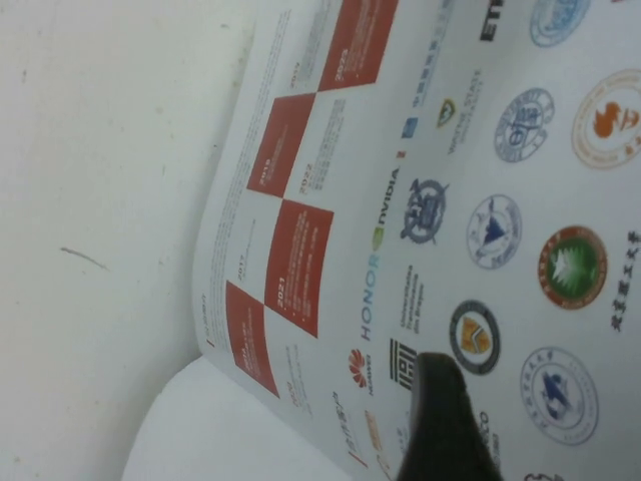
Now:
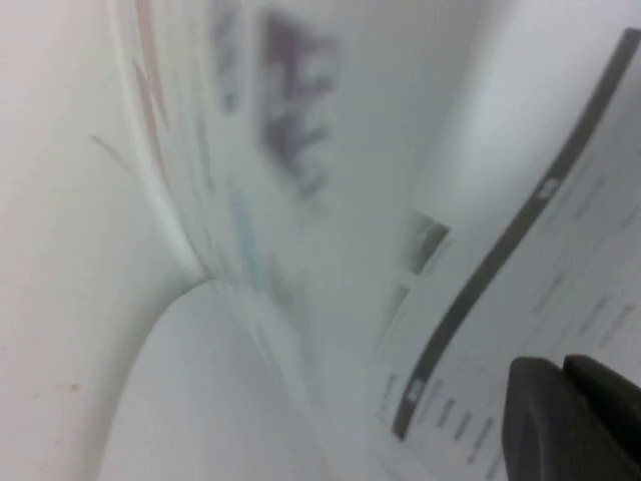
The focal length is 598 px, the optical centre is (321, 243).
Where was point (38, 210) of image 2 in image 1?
[30, 335]
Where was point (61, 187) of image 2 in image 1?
[45, 307]
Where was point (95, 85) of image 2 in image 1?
[44, 205]
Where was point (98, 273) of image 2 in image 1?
[107, 373]
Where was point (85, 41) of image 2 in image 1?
[21, 170]
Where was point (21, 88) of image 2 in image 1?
out of view
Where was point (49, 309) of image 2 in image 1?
[73, 421]
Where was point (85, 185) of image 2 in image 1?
[66, 298]
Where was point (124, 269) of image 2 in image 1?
[131, 361]
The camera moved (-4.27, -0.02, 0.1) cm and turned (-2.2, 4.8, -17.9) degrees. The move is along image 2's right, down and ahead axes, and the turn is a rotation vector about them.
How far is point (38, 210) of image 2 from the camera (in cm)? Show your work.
Match in image 1: (30, 335)
Lens distortion: small
Without the rotation = (30, 335) rotated by (2.2, -4.8, 17.9) degrees = (-45, 210)
Parallax in x = -45 - 38 = -83 px
Pixels from centre = -45 - 321 = -366 px
Depth = (focal length * move right - pixels from centre * move ahead) / parallax = (598 * (-4.27) - (-366) * 0.1) / (-83) = (-2553.46 - (-36.6)) / (-83) = -2516.86 / (-83) = 30.3 cm
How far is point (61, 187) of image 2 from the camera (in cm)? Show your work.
Match in image 1: (45, 307)
Lens distortion: small
Without the rotation = (45, 307) rotated by (2.2, -4.8, 17.9) degrees = (-21, 187)
Parallax in x = -21 - 61 = -82 px
Pixels from centre = -21 - 321 = -342 px
Depth = (focal length * move right - pixels from centre * move ahead) / parallax = (598 * (-4.27) - (-342) * 0.1) / (-82) = (-2553.46 - (-34.2)) / (-82) = -2519.26 / (-82) = 30.7 cm
